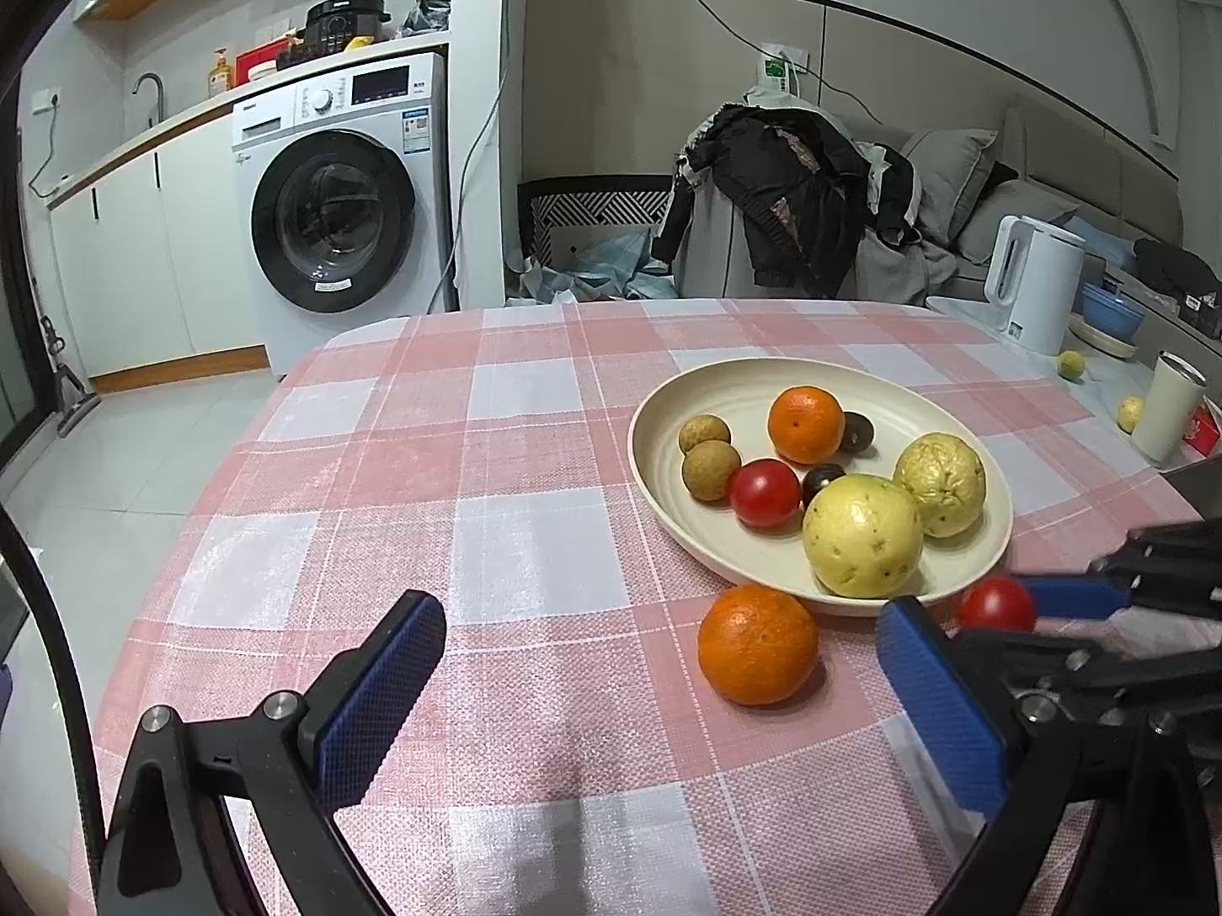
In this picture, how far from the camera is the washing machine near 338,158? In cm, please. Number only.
95
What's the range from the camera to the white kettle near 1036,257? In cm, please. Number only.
68
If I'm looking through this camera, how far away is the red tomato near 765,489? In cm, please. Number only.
22
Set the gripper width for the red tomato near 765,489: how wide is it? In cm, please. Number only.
3
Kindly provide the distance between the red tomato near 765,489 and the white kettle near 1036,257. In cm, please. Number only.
83
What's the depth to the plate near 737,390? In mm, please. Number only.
320
